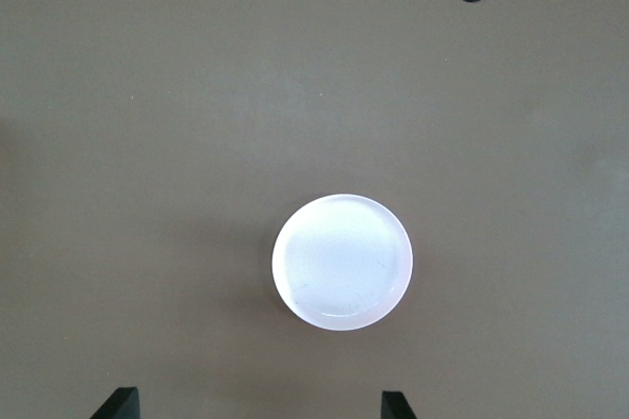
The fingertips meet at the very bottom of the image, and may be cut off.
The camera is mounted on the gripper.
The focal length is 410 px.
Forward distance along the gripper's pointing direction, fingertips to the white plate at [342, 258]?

Around 395 mm

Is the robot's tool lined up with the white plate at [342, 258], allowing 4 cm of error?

No

